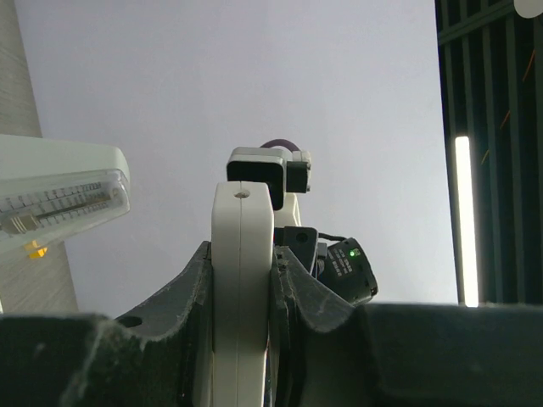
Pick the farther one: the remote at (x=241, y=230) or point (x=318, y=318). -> The remote at (x=241, y=230).
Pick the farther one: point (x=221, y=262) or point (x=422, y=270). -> Point (x=422, y=270).
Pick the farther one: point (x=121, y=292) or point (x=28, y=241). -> Point (x=121, y=292).
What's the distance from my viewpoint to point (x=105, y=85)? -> Around 728 millimeters.
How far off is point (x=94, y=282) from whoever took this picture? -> Around 754 millimeters.
